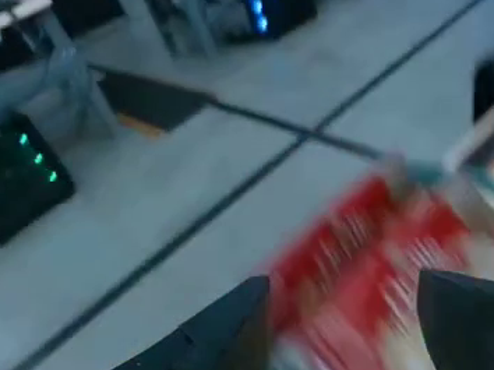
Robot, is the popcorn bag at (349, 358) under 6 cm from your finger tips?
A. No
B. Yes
A. No
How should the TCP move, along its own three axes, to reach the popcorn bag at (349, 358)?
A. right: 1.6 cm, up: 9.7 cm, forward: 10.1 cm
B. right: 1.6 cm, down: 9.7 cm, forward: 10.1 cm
B. right: 1.6 cm, down: 9.7 cm, forward: 10.1 cm
